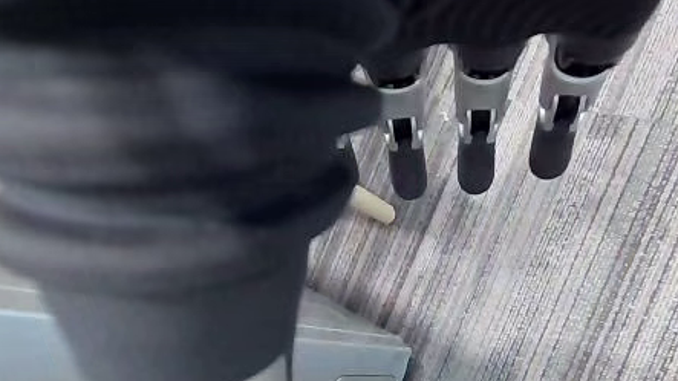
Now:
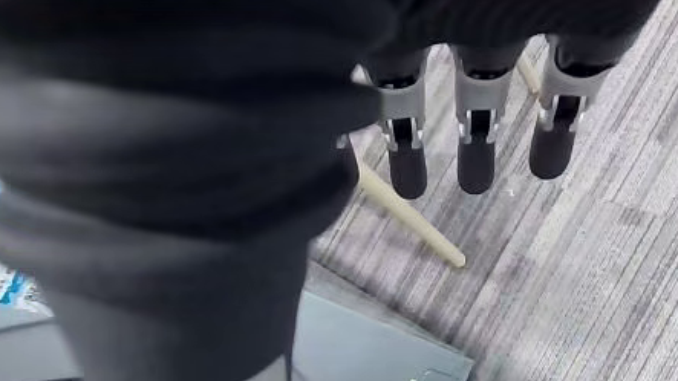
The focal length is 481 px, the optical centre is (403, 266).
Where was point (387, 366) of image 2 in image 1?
out of view
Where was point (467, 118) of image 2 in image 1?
on the gripper
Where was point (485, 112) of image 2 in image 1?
on the gripper
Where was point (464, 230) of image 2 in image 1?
hidden
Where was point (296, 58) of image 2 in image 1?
on the gripper
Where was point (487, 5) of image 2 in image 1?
on the gripper
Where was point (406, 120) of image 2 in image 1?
on the gripper
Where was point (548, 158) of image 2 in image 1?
on the gripper
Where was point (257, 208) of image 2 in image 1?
on the gripper
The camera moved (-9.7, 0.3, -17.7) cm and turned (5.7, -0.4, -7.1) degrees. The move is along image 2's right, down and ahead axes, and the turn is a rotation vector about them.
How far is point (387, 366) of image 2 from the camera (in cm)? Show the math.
Match in image 1: out of view, so can't triangulate
Depth by eye ≈ 49.8 cm
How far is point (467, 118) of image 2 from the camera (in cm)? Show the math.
Match in image 1: it moves with the camera, so can't triangulate
Depth by eye ≈ 16.4 cm
